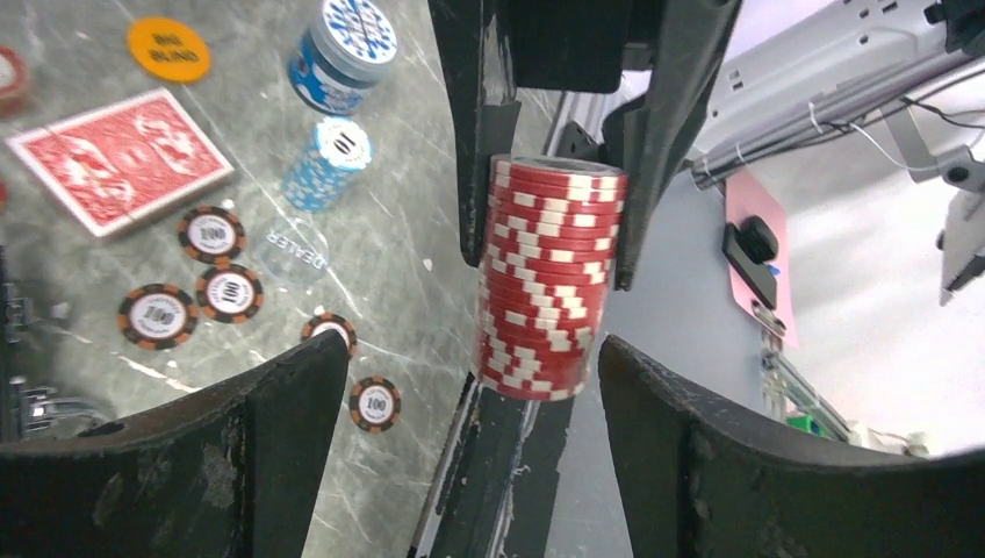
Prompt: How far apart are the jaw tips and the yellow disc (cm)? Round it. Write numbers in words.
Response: Thirty-four centimetres

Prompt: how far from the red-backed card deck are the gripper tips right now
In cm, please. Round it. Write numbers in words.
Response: Twenty-seven centimetres

